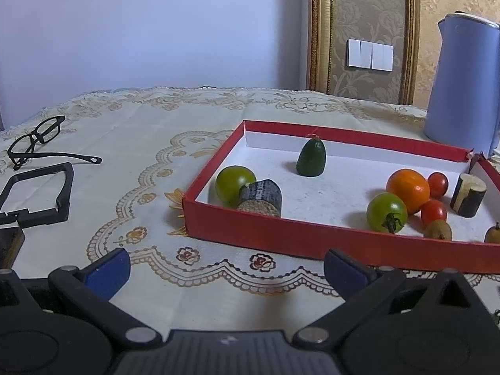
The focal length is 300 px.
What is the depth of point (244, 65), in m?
0.94
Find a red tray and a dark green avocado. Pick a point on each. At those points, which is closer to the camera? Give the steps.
Red tray: pixel (354, 239), depth ~ 17.5 cm
Dark green avocado: pixel (311, 163), depth ~ 29.1 cm
Compare the depths: 17.5 < 29.1
Answer: red tray
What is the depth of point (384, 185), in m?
0.28
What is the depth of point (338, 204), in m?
0.25
